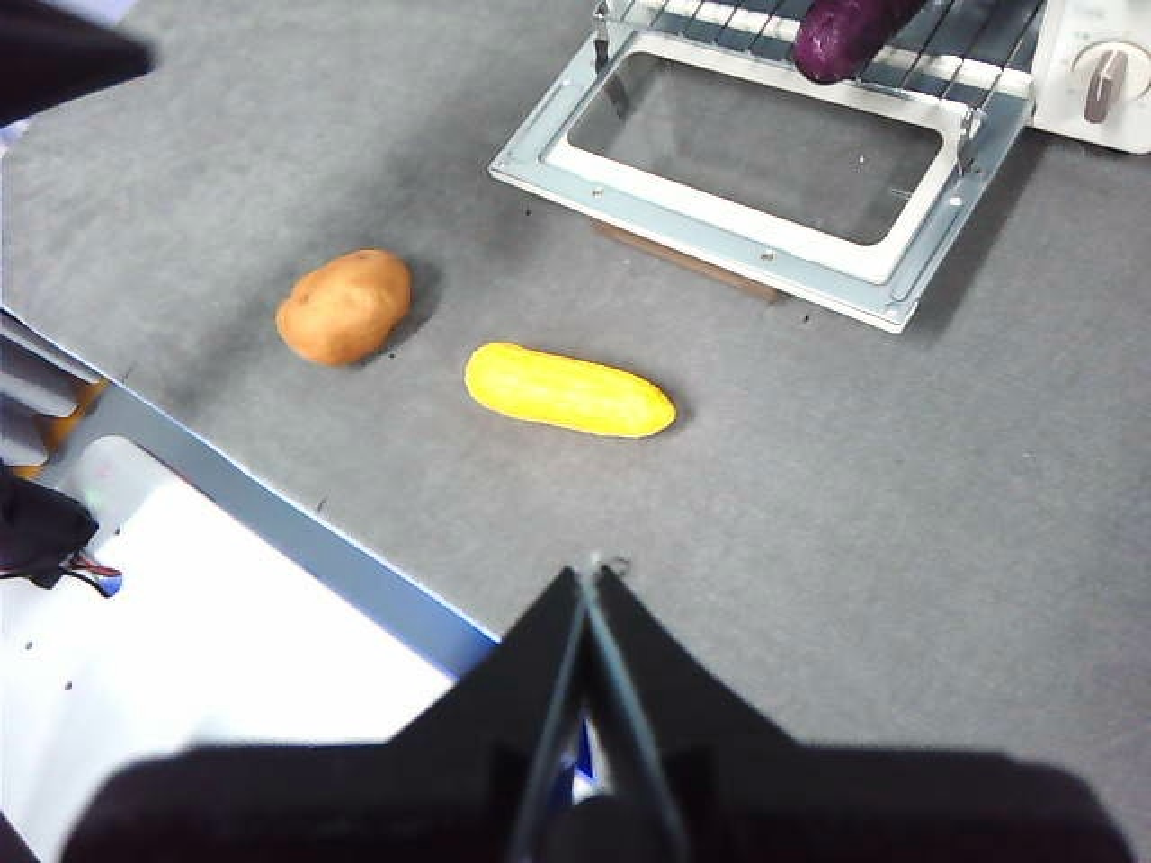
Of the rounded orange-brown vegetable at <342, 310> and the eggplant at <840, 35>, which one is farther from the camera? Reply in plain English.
Given the eggplant at <840, 35> and the rounded orange-brown vegetable at <342, 310>, the farther one from the lens is the rounded orange-brown vegetable.
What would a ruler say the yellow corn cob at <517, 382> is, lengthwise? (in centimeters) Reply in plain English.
From one end to the other, the yellow corn cob at <517, 382> is roughly 13cm.
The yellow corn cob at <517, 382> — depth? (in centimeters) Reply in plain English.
The yellow corn cob at <517, 382> sits 48cm from the camera.
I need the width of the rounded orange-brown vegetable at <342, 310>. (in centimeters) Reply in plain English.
The physical width of the rounded orange-brown vegetable at <342, 310> comes out to 7cm.
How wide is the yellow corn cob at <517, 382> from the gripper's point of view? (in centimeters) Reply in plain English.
A grasp on the yellow corn cob at <517, 382> requires a jaw opening of about 4cm.
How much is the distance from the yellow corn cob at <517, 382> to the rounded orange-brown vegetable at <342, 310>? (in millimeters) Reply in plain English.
The distance separating the yellow corn cob at <517, 382> and the rounded orange-brown vegetable at <342, 310> is roughly 135mm.
